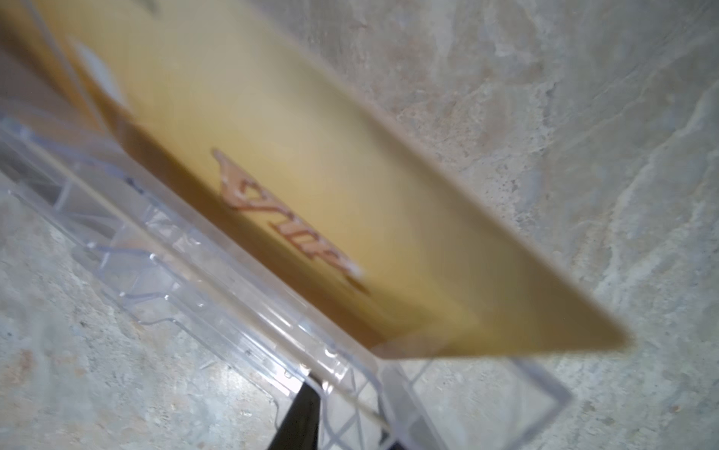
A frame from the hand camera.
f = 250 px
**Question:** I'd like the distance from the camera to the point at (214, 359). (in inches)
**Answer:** 5.6 inches

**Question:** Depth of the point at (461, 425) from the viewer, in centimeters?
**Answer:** 14.4 centimeters

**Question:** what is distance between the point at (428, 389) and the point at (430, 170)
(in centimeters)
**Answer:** 11.3 centimeters

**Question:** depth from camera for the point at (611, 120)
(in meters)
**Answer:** 0.134 meters

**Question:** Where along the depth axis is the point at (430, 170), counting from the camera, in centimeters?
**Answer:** 13.6 centimeters

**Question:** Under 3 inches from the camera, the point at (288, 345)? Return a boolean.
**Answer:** false

